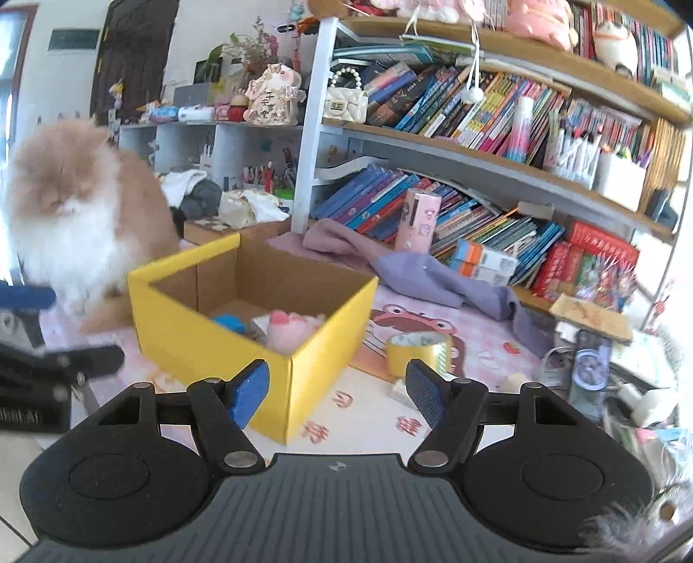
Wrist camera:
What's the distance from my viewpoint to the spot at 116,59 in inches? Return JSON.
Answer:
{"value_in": 57.8}
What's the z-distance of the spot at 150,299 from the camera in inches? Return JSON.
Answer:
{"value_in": 12.4}
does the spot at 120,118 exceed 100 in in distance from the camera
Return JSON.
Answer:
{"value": false}
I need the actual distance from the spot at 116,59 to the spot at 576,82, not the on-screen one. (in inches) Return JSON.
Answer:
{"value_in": 103.8}
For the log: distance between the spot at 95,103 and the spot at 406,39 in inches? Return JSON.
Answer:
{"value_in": 100.4}
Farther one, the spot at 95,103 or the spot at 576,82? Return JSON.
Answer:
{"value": "spot at 95,103"}
